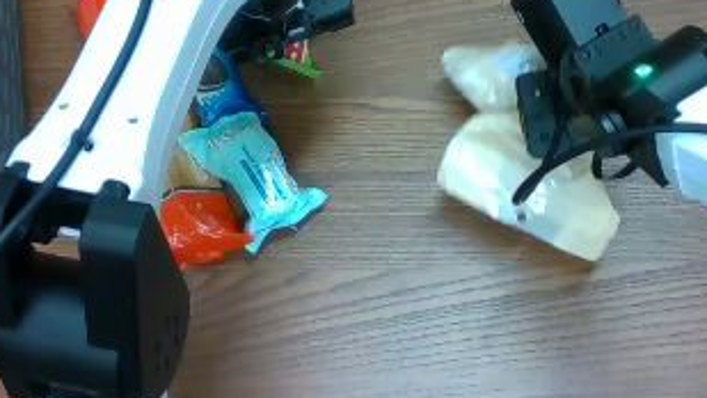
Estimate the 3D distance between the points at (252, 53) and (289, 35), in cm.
3.8
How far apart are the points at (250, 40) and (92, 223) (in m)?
0.31
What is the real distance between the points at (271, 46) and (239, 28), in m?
0.03
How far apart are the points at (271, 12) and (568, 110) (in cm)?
21.4
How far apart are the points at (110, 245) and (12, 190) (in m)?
0.05
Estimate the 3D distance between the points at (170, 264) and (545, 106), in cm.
35.3
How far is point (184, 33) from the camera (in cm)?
51.9
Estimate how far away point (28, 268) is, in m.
0.51
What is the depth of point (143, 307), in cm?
47.0
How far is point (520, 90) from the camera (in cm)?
76.5
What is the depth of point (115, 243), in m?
0.45
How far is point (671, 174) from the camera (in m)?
0.58
